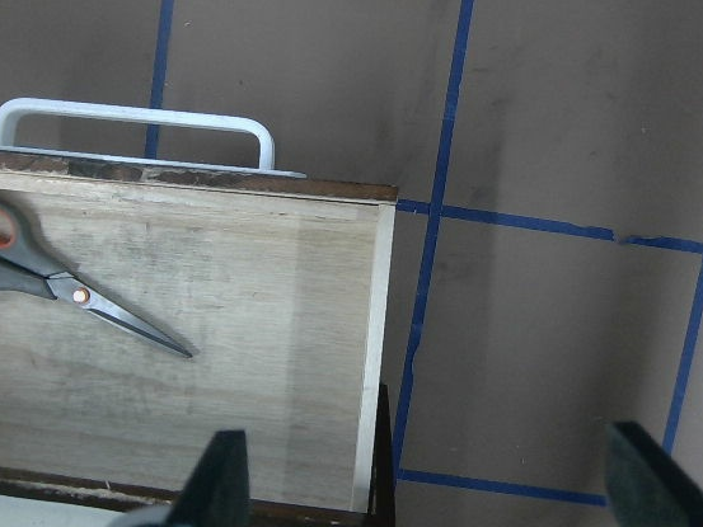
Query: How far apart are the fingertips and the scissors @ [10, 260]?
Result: approximately 0.329 m
